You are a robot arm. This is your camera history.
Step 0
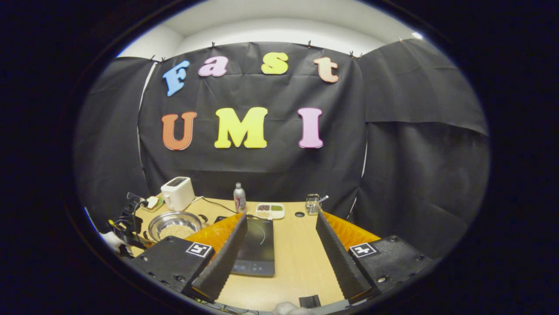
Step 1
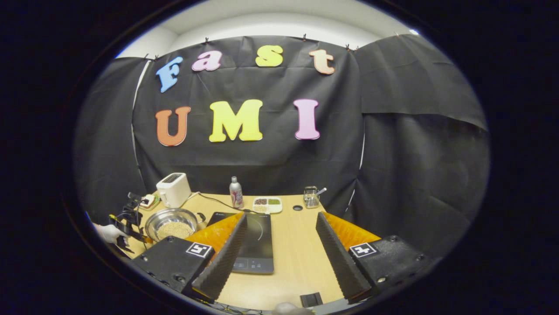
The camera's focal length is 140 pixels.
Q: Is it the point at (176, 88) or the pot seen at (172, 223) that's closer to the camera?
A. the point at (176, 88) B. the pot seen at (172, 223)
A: B
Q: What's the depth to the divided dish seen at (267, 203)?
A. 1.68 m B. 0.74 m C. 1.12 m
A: B
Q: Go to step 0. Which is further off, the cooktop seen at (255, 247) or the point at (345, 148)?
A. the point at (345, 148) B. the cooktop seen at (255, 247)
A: A
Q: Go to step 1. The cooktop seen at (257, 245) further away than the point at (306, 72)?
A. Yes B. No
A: B
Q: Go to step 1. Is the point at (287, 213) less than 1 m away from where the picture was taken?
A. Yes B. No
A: A
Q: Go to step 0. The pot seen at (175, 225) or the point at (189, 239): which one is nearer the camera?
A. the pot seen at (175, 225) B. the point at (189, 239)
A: B
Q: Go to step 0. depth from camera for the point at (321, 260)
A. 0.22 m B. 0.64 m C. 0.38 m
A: C
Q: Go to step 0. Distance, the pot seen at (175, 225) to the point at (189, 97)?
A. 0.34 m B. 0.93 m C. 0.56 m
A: B
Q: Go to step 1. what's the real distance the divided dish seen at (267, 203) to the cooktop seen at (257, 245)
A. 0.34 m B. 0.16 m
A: A
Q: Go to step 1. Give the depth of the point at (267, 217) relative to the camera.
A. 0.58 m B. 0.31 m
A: A
